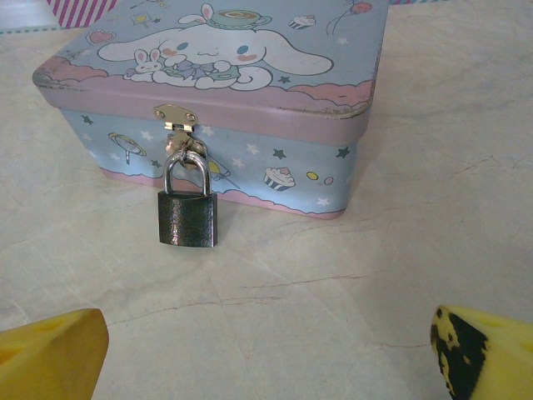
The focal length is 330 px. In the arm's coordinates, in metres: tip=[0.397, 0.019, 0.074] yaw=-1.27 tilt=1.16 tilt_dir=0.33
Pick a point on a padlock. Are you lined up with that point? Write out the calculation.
Padlock: at (187, 212)
Where the gripper would land if lowered straight down: (277, 375)
Gap right in the image ≈ -0.044 m
Gap up in the image ≈ 0.072 m
Image right, in the arm's axes = (cos(yaw), sin(yaw)) = (cos(-1.27), sin(-1.27)) = (0.296, -0.955)
Image up, in the arm's axes = (-sin(yaw), cos(yaw)) = (0.955, 0.296)
Move = gap right × image right + gap up × image up = -0.044 × (0.296, -0.955) + 0.072 × (0.955, 0.296) = (0.056, 0.063) m
Goal = tip + move = (0.397, 0.019) + (0.056, 0.063) = (0.453, 0.082) m
Distance to move = √(0.056² + 0.063²) = 0.084 m
Lined up (within 0.02 m)? 0.084 ≥ 0.02, so no
